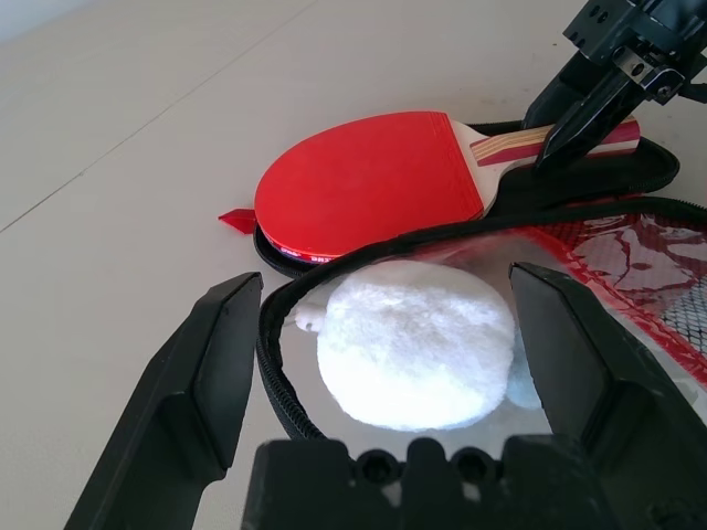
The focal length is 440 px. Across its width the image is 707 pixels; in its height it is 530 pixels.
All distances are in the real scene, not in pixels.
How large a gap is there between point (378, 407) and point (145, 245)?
0.22 metres

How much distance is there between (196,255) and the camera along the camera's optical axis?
306 millimetres

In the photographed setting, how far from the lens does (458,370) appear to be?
179 mm

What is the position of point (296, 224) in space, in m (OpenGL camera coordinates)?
(-0.038, 0.028, -0.285)

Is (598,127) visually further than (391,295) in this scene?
Yes

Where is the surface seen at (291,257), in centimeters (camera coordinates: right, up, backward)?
(-4.1, 0.6, -28.1)

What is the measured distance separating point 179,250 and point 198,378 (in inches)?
9.88

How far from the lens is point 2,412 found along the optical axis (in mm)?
237

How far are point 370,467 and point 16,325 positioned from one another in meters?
0.31

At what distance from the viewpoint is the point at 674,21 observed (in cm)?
22.6

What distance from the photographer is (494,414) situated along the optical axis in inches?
8.08

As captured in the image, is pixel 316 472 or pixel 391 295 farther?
pixel 391 295

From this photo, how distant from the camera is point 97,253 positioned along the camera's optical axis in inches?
12.57

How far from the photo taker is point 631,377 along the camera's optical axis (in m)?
0.08

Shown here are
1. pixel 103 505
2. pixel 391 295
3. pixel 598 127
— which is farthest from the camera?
pixel 598 127

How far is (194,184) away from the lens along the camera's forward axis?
1.195 feet

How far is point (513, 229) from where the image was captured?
0.793ft

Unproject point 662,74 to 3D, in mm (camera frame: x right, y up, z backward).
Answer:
(160, 100, -227)

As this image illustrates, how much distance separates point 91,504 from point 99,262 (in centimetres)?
29.2

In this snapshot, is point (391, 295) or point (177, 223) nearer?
point (391, 295)

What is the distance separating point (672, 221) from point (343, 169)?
0.678 ft

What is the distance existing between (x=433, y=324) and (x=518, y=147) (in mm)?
176

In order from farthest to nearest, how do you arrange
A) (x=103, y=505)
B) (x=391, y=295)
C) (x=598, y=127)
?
(x=598, y=127) → (x=391, y=295) → (x=103, y=505)
